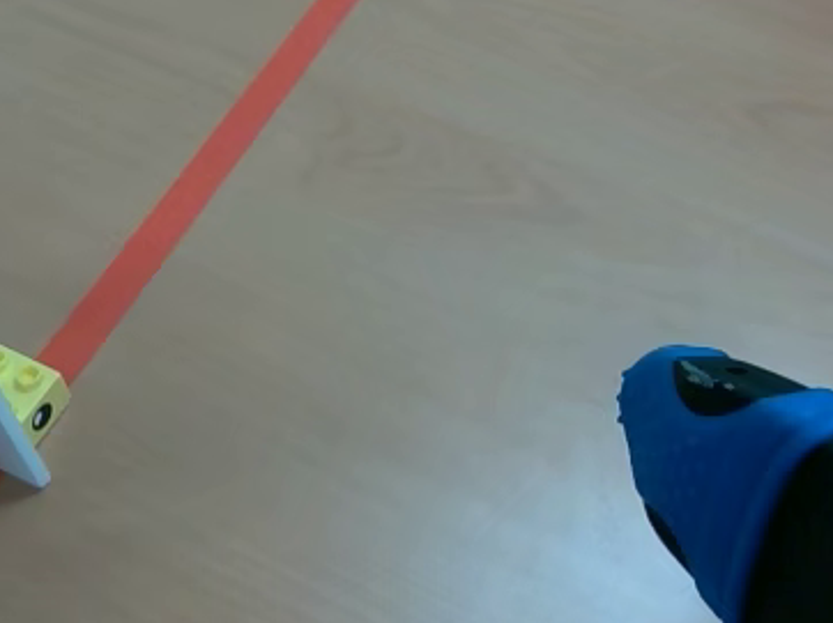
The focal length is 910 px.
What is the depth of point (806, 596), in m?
0.083
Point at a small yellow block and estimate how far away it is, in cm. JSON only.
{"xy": [33, 389], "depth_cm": 34.0}
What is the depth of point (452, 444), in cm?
35.4
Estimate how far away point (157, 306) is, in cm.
38.3
